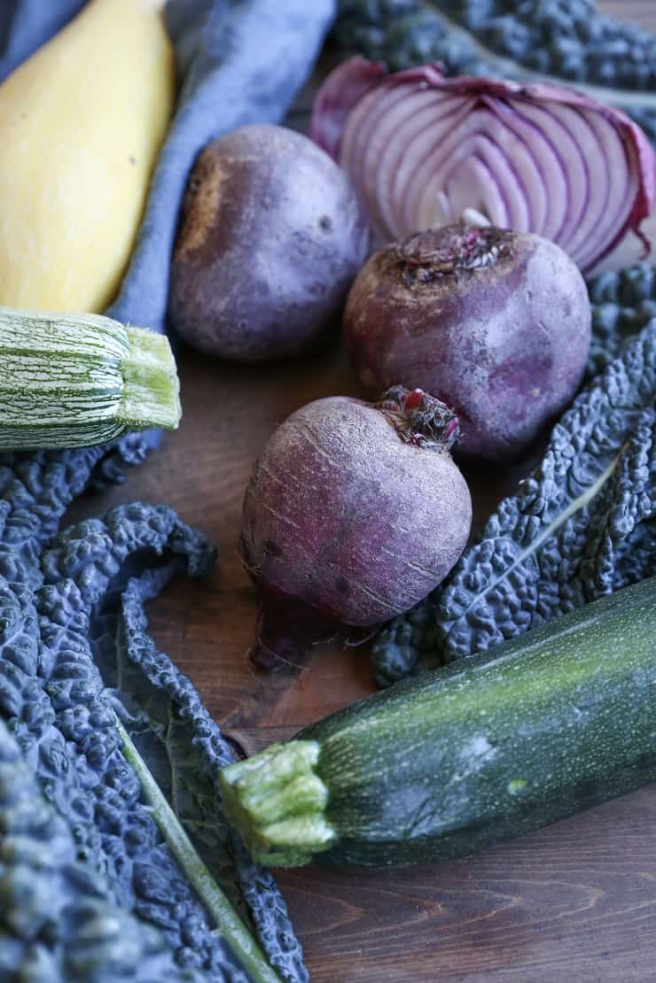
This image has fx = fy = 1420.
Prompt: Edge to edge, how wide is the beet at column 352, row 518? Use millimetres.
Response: 57 mm.

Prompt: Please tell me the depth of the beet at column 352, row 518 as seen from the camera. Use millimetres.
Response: 364 mm.

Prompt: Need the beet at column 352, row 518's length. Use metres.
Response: 0.082 m.

